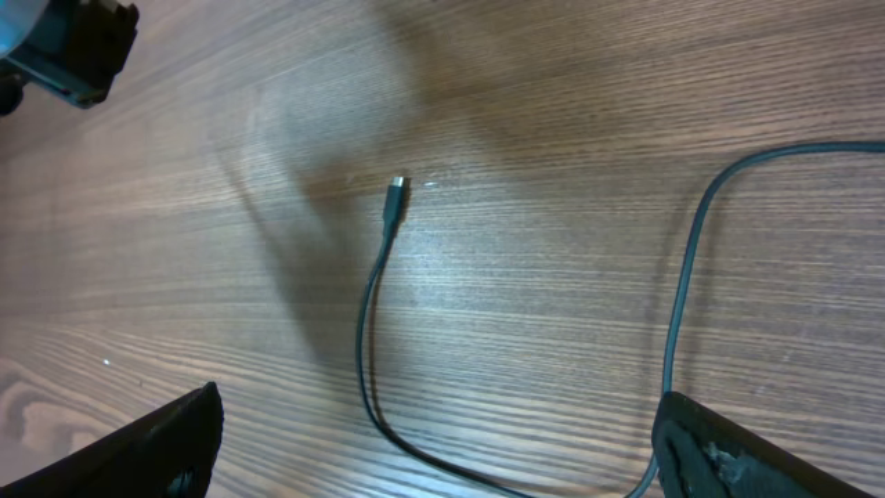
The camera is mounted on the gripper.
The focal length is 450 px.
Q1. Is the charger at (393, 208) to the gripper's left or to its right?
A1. Left!

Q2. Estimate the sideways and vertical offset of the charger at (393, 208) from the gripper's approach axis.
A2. Go 3.0 centimetres left and 2.7 centimetres down.

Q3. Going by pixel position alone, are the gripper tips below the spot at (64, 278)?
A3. Yes.

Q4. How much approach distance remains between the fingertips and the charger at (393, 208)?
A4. Around 20.5 centimetres forward.

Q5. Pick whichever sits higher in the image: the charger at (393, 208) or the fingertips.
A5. In the image, the charger at (393, 208) appears higher than the fingertips.

